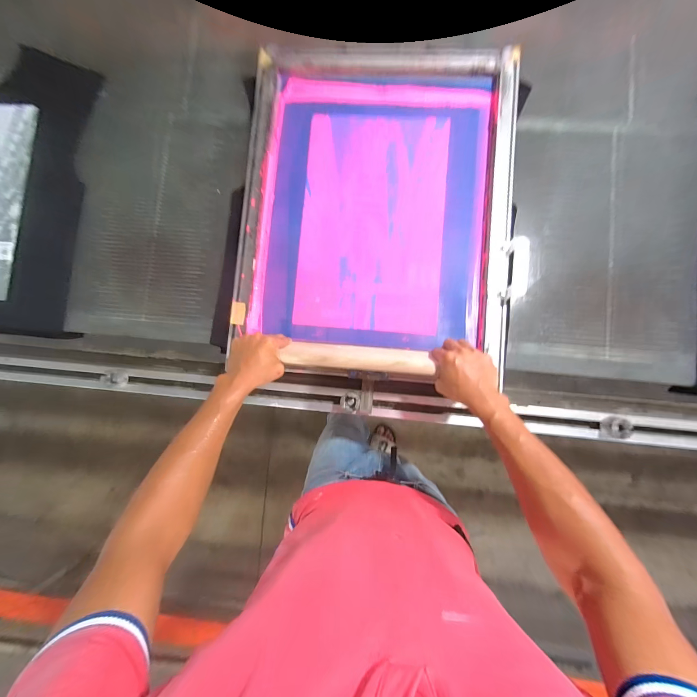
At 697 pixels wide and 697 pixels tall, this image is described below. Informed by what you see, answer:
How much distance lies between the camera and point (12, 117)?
0.730m

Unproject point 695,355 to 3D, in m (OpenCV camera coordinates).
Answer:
(0.685, 0.013, 0.590)

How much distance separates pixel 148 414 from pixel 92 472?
0.346 m

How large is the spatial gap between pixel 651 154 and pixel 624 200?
0.333 feet

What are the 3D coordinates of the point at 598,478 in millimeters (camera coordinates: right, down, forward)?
(1063, 554, 1270)

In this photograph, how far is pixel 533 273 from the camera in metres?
0.626

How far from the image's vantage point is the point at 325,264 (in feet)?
2.196

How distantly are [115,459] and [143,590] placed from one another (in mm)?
1603

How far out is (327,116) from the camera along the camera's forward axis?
0.675 m

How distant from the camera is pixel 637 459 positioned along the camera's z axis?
4.014 feet

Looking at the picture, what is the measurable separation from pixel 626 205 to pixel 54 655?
3.321 feet

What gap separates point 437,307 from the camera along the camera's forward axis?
0.642 m

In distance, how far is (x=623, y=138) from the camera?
62.1cm

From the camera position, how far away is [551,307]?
2.058 ft

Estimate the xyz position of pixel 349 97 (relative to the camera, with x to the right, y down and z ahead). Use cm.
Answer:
(0.2, -57.8, 68.7)

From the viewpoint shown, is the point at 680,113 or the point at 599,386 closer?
the point at 680,113

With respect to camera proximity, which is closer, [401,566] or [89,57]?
[401,566]

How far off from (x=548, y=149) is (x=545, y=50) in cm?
22.3

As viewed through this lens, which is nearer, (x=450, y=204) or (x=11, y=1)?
(x=450, y=204)

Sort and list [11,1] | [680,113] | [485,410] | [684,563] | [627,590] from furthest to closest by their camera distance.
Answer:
1. [684,563]
2. [11,1]
3. [680,113]
4. [485,410]
5. [627,590]

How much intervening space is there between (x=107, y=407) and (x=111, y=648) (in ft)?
5.849

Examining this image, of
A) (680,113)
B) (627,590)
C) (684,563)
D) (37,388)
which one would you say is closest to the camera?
(627,590)

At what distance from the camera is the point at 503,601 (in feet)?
4.188
